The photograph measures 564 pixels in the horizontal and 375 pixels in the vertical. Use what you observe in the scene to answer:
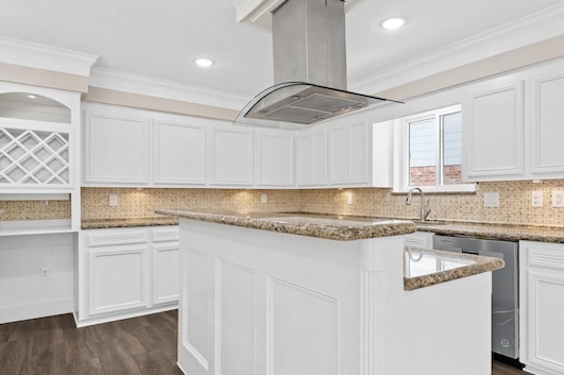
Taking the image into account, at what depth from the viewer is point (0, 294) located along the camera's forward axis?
11.7 ft

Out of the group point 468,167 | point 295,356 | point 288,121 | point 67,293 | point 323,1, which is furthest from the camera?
point 67,293

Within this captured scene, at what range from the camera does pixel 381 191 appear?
4.37 meters

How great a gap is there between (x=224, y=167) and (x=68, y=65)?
6.36 feet

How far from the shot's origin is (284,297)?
142cm

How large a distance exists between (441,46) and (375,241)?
9.24 ft

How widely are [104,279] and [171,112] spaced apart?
1.97 m

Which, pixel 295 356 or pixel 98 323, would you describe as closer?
pixel 295 356

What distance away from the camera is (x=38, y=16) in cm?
277

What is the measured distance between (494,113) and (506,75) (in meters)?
0.30

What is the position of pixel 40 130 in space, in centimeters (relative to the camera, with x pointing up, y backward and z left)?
(51, -336, 215)

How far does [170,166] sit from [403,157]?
8.77ft

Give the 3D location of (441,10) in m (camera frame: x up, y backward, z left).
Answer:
(1.26, -2.59, -1.13)

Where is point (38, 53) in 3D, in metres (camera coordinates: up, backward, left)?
(1.17, -3.31, 2.12)

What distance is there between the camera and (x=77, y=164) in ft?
11.4

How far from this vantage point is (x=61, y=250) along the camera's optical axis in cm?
386

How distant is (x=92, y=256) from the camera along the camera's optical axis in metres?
3.50

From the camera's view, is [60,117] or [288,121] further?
[60,117]

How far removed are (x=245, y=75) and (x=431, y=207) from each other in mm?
2430

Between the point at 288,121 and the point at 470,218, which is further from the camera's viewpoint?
the point at 470,218

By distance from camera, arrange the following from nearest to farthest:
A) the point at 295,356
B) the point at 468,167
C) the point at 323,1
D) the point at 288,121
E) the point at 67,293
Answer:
the point at 295,356
the point at 323,1
the point at 288,121
the point at 468,167
the point at 67,293

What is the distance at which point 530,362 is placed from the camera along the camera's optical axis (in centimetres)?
236

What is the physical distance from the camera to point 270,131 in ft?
16.7
